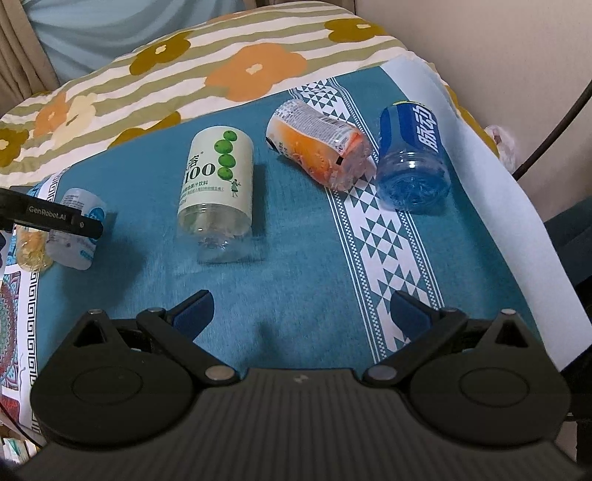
Estimate how far from the lens the orange cup at <318, 147> is. (in m) Number only. 0.22
distance from camera to the green-labelled cup at <217, 188>? (in m) Number only. 0.20
Identify whichever of the point at <327, 309> and the point at <305, 171> lies farther from the camera. point at <305, 171>
I want to know how far the point at <226, 168> is from the camera. (in m) Number only. 0.21
In this picture, how far from the camera is the point at <336, 94>? (in m) Number only. 0.32
